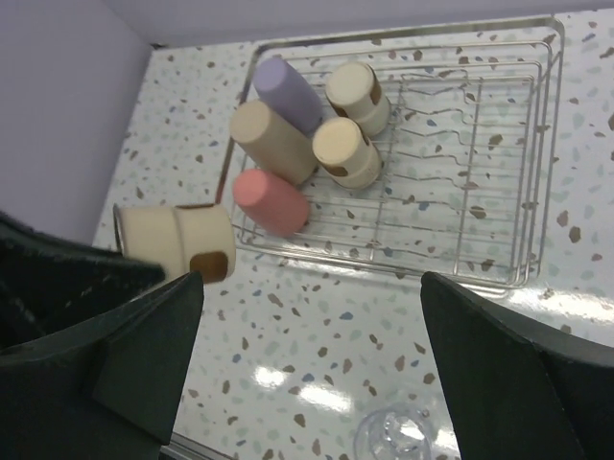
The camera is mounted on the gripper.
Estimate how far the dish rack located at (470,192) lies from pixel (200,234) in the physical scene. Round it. Around 0.38 meters.
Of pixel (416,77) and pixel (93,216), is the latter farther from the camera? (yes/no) yes
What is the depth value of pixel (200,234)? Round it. I'd estimate 0.28 meters.
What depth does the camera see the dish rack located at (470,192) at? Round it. Depth: 0.51 meters.
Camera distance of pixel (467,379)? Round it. Roughly 0.10 meters from the viewpoint.
